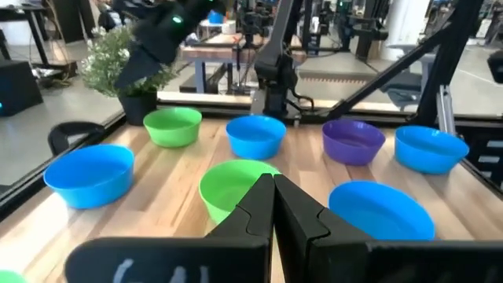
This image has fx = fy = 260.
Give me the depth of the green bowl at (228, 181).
Close to 40.4 cm.
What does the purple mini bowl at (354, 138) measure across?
That'd be about 11.3 cm.
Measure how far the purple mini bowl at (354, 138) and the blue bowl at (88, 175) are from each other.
Roughly 51.0 cm in a straight line.
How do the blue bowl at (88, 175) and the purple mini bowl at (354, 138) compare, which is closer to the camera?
The blue bowl is nearer.
